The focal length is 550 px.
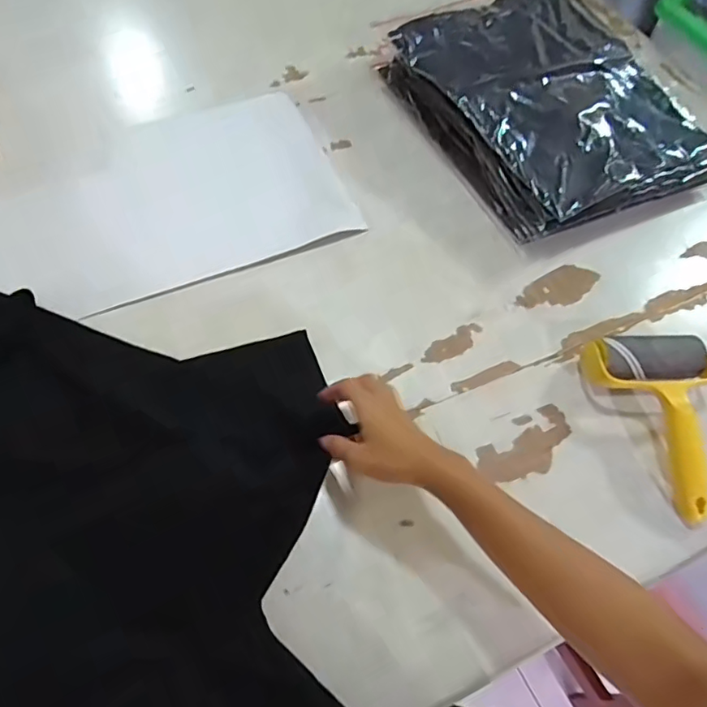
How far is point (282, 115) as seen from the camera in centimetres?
72.9

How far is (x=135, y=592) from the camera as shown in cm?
41.1

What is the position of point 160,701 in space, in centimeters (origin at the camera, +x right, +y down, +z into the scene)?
(-14.0, 25.2, 38.1)

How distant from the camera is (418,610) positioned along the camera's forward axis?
445mm

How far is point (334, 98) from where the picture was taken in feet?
2.491

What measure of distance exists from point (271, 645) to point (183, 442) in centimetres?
17.6

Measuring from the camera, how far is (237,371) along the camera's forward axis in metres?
0.491

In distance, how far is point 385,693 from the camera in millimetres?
407

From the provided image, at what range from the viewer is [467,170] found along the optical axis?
2.308 feet

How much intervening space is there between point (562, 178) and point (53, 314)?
56.7 centimetres

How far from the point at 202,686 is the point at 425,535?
211mm

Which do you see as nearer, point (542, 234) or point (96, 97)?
point (542, 234)

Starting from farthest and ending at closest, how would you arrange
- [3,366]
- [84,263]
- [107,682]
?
1. [84,263]
2. [3,366]
3. [107,682]

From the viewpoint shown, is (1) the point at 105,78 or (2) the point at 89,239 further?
(1) the point at 105,78

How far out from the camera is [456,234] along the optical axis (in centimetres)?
65.0

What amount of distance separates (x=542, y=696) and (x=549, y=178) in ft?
1.726

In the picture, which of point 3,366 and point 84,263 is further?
point 84,263

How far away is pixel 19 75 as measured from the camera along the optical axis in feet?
2.418

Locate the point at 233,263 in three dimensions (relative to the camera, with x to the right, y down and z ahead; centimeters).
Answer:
(-13.3, -9.8, 60.7)

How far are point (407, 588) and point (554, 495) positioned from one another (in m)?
0.162

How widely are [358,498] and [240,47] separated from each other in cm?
68.9

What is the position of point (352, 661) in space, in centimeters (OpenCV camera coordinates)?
(-0.1, 23.6, 41.5)

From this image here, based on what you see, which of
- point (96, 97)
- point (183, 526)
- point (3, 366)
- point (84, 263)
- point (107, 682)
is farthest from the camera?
point (96, 97)
